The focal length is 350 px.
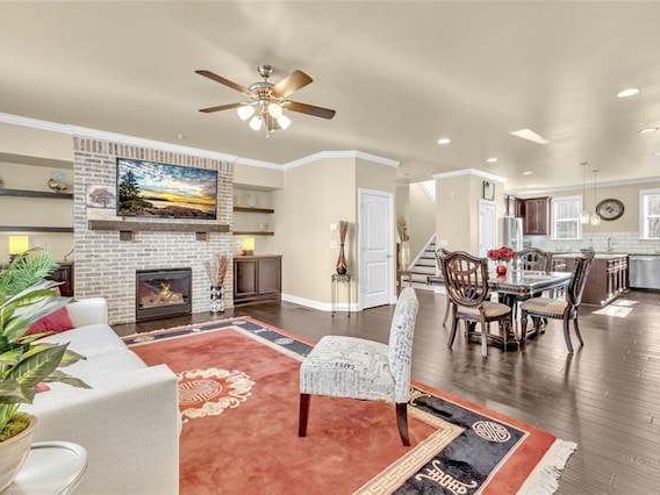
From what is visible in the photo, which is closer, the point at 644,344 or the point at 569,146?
the point at 644,344

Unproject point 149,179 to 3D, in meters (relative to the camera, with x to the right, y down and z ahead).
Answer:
(-2.78, -1.05, 5.47)

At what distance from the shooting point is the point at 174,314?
5.69m

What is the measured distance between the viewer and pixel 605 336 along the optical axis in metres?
4.25

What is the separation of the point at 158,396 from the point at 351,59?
280cm

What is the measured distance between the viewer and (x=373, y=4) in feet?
7.38

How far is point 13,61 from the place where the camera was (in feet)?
10.0

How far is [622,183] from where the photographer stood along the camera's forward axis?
8.63 metres

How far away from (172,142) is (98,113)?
1.26m

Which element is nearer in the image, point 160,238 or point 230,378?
point 230,378

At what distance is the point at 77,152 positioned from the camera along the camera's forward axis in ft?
16.0

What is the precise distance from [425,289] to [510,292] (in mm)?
4729

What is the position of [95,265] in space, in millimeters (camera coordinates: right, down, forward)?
(-3329, 258, 5072)

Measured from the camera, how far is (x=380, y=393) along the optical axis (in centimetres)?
204

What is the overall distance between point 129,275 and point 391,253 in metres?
4.36

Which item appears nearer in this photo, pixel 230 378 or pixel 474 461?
pixel 474 461

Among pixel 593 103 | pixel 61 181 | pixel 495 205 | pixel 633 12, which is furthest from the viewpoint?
pixel 495 205

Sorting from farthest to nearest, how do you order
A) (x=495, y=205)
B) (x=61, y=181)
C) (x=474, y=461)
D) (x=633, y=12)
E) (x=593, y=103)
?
(x=495, y=205)
(x=61, y=181)
(x=593, y=103)
(x=633, y=12)
(x=474, y=461)

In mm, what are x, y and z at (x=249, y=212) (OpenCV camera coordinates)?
(-1642, -723, 7180)

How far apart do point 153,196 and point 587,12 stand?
5.56 m

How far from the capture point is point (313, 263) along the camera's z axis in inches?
250

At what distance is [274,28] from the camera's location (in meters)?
2.54

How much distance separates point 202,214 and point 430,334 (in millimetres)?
4115
